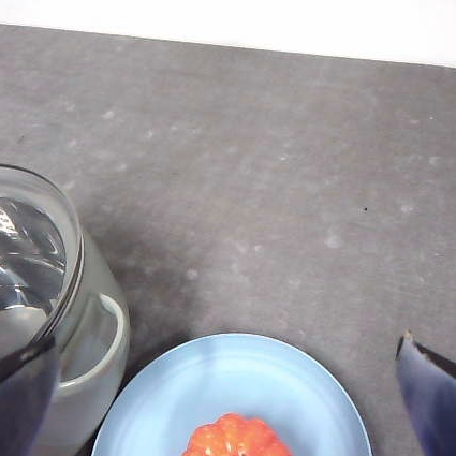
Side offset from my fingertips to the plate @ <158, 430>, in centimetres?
Around 5.5 centimetres to the left.
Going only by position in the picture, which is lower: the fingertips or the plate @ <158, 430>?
The plate @ <158, 430> is lower in the picture.
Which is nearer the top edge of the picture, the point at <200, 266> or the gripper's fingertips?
The point at <200, 266> is nearer the top of the picture than the gripper's fingertips.
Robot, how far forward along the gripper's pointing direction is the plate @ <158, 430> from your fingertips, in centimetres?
About 19.0 centimetres.
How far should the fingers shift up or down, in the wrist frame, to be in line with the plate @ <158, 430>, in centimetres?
Roughly 19.4 centimetres down.
